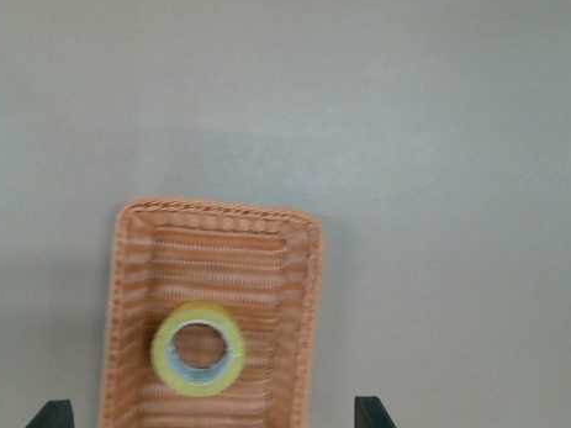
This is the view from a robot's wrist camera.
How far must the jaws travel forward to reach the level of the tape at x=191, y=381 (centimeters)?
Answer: 41.0 cm
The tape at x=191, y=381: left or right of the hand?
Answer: left
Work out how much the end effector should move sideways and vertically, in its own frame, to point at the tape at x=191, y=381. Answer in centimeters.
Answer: 5.2 cm to the left and 17.4 cm down
